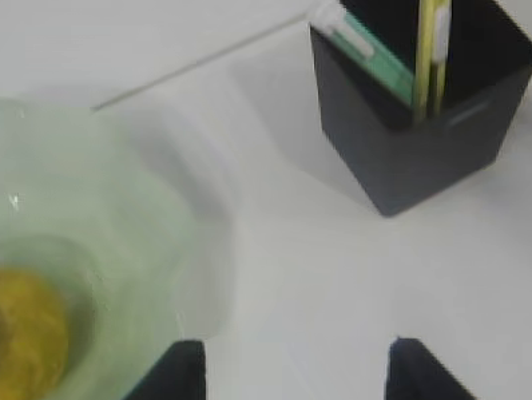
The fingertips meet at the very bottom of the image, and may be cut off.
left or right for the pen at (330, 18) right
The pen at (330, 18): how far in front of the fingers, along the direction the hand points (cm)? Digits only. 20
